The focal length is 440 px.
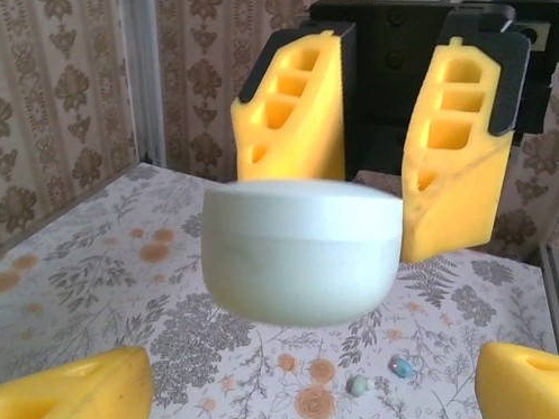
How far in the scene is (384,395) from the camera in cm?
44.8

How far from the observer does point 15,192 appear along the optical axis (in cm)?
63.7

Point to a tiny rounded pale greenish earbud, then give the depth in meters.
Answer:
(358, 384), 0.444 meters

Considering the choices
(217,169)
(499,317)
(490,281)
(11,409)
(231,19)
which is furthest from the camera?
(217,169)

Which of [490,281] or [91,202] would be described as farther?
[91,202]

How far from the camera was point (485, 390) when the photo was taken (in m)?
0.087

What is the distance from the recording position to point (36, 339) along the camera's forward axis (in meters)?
0.486

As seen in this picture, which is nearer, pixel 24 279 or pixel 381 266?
pixel 381 266

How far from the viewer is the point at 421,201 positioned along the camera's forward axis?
10.0cm

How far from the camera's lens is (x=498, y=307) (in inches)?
22.28

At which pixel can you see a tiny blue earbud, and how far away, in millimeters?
[402, 365], 469 millimeters

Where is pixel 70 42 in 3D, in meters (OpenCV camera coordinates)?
(-0.307, -0.247, 0.657)

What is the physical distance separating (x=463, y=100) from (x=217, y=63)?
68.9cm

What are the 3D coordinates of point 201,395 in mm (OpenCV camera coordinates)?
(-76, 185, 439)

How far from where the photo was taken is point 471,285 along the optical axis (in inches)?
23.61

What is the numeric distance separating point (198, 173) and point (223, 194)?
32.54 inches

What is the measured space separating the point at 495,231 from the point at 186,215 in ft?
1.661

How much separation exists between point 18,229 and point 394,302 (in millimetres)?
546

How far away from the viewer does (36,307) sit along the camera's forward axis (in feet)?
1.718
